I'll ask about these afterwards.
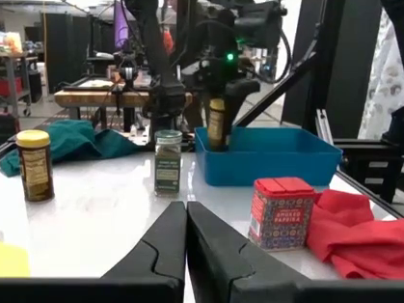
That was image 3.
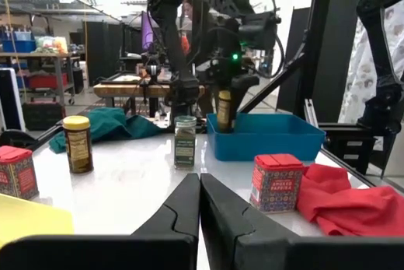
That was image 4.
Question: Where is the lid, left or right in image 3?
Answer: left

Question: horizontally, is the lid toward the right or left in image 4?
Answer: left

